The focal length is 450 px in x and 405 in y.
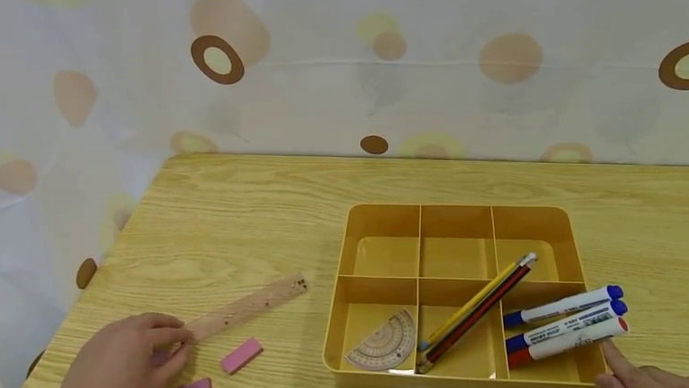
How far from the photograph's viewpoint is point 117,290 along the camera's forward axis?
2.005 ft

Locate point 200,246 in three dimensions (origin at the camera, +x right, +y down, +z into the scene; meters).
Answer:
(-0.193, 0.078, 0.633)

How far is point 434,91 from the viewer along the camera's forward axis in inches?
23.23

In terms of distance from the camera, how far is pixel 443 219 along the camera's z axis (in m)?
0.516

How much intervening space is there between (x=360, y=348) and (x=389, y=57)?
1.273 ft

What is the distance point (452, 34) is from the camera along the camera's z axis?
0.517 metres

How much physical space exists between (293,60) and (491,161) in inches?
12.99

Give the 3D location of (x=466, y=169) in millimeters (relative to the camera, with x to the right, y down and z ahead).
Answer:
(185, -42, 661)

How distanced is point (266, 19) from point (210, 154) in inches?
11.54

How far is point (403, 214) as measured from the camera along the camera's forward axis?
52.8 centimetres

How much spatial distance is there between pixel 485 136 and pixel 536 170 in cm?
9.4

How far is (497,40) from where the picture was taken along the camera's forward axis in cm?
51.2

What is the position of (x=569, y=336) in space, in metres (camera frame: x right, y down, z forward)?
(0.213, 0.150, 0.408)

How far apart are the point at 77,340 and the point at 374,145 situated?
471mm

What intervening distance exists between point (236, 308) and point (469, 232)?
0.975 feet

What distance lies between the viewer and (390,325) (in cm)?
51.4

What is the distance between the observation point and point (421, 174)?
672 mm

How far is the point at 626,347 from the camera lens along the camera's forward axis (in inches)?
18.13
